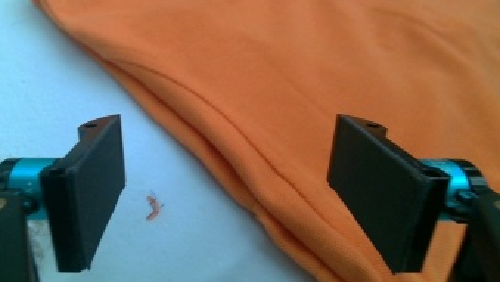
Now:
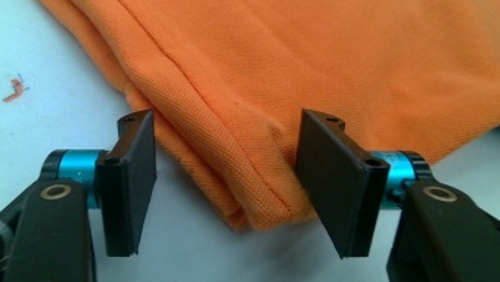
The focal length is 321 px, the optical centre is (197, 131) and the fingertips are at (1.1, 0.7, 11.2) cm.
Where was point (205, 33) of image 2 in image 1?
[301, 145]
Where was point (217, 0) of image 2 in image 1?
[303, 112]
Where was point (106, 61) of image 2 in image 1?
[230, 181]
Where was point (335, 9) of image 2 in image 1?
[398, 116]
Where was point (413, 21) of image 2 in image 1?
[457, 122]
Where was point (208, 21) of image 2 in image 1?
[301, 133]
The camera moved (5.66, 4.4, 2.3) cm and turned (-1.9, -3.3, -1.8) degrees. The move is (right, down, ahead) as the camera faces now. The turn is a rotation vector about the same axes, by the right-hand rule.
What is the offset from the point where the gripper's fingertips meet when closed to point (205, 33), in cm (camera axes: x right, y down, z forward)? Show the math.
Match in image 1: (301, 145)
Lens distortion: small
Without the rotation = (301, 145) rotated by (1.9, 3.3, 1.8) degrees = (321, 138)
Shift in x = 321 - 205 = 116 px
Pixels from centre = 321 - 197 = 124 px
Depth = (focal length · move right - pixels from centre · move ahead) / shift = (321 · 5.66 - 124 · 2.3) / 116 = (1816.86 - 285.2) / 116 = 1531.66 / 116 = 13.2 cm
Right of the camera = (x - centre x) · depth / focal length = (205 - 197) · 13.2 / 321 = 0.3 cm
Down from the camera = (y - centre y) · depth / focal length = (33 - 131) · 13.2 / 321 = -4.0 cm
Offset = (right, down, depth) - fingertips = (0.3, -4.0, 13.2) - (1.1, 0.7, 11.2) = (-0.8, -4.7, 2.0) cm
Is that point where the fingertips would close? no
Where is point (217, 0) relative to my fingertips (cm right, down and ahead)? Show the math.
Match in image 1: (303, 112)
Lens distortion: small
Without the rotation = (303, 112) rotated by (1.9, 3.3, 1.8) degrees = (325, 104)
Shift in x = 325 - 217 = 108 px
Pixels from centre = 325 - 197 = 128 px
Depth = (focal length · move right - pixels from centre · move ahead) / shift = (321 · 5.66 - 128 · 2.3) / 108 = (1816.86 - 294.4) / 108 = 1522.46 / 108 = 14.1 cm
Right of the camera = (x - centre x) · depth / focal length = (217 - 197) · 14.1 / 321 = 0.9 cm
Down from the camera = (y - centre y) · depth / focal length = (0 - 131) · 14.1 / 321 = -5.8 cm
Offset = (right, down, depth) - fingertips = (0.9, -5.8, 14.1) - (1.1, 0.7, 11.2) = (-0.2, -6.5, 2.9) cm
Is that point where the fingertips would close? no
